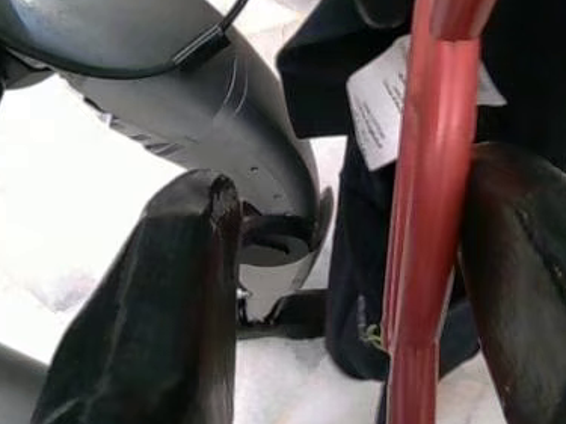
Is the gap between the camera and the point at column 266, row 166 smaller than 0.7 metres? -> Yes.
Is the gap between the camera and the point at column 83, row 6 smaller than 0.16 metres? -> No.
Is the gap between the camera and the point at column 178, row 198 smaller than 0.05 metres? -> No.
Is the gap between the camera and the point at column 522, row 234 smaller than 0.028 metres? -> No.
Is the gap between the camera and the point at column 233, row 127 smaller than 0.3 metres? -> No.
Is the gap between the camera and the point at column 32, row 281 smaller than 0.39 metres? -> No.
